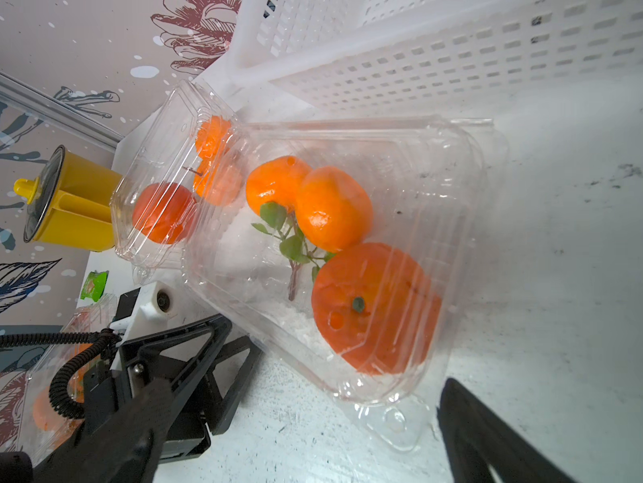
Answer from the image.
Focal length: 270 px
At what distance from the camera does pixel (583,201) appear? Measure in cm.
~16.2 centimeters

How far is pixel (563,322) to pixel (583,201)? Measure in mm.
~64 millimeters

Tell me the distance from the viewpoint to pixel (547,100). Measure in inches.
~7.2 inches

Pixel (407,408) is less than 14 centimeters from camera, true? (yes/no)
no

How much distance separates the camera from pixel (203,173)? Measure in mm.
~345 millimeters

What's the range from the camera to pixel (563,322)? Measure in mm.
~155 millimeters

